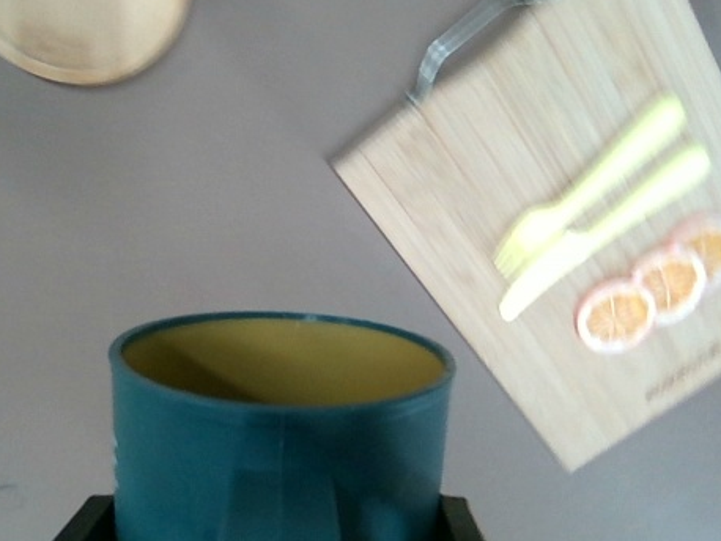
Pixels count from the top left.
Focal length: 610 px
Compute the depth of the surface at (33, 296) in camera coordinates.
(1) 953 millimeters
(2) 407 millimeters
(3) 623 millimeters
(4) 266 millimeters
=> (2) 407 millimeters
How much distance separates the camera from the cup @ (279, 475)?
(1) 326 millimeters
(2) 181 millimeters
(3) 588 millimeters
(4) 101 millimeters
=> (4) 101 millimeters
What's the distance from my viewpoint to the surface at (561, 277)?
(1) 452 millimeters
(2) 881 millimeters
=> (1) 452 millimeters
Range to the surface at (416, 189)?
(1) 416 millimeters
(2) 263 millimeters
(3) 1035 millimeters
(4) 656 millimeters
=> (1) 416 millimeters
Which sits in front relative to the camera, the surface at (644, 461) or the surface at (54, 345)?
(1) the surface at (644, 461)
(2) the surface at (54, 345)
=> (2) the surface at (54, 345)
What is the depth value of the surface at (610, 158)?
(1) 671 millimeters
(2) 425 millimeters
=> (2) 425 millimeters
